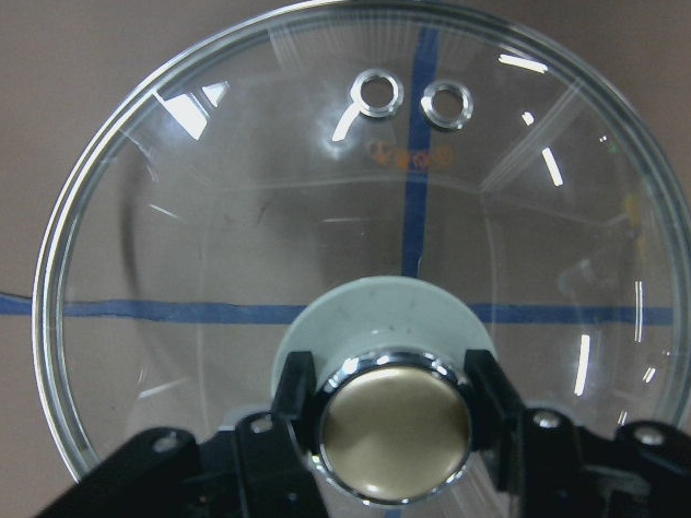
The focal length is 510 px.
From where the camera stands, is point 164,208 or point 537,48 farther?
point 164,208

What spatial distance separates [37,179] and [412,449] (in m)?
0.19

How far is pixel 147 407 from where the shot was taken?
0.25m

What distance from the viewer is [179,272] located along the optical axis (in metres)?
0.22

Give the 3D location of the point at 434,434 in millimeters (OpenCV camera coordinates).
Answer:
(23, 45, 130)

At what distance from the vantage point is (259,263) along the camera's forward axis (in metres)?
0.22

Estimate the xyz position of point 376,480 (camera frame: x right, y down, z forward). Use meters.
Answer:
(0.008, 0.058, 0.133)

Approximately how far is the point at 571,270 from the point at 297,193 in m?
0.13

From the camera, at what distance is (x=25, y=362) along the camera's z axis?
0.24 m

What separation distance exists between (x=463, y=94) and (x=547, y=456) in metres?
0.15

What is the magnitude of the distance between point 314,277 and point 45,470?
0.17 meters

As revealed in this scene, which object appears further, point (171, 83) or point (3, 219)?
point (3, 219)

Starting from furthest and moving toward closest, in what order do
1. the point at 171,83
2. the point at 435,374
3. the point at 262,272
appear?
1. the point at 262,272
2. the point at 171,83
3. the point at 435,374

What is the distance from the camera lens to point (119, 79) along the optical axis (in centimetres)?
20.9

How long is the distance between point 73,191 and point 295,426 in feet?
0.37

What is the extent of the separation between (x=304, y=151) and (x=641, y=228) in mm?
143

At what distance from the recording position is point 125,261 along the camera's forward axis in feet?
0.72

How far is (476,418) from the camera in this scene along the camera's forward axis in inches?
4.91

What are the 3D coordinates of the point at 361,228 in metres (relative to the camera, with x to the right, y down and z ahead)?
(0.007, -0.013, 0.219)

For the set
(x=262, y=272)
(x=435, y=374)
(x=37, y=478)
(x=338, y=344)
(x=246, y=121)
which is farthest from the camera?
(x=37, y=478)

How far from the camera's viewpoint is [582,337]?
24.2 centimetres

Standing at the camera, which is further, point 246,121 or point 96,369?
point 96,369

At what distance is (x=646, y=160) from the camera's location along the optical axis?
0.17 metres
